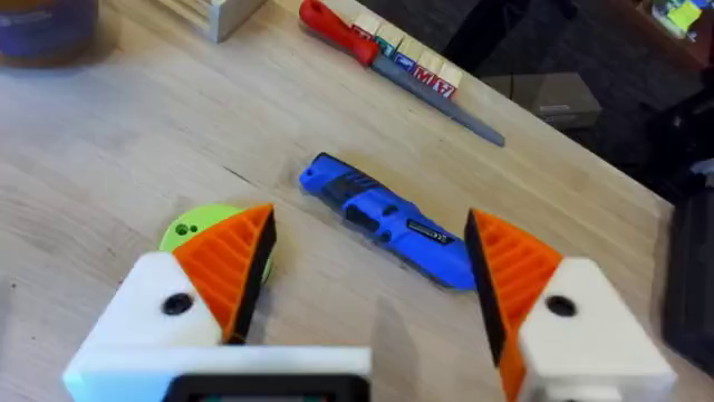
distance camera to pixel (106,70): 39.2 cm
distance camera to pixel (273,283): 36.2 cm
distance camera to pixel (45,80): 36.7 cm
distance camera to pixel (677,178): 182.1 cm
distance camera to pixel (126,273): 32.5 cm
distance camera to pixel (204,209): 35.0 cm
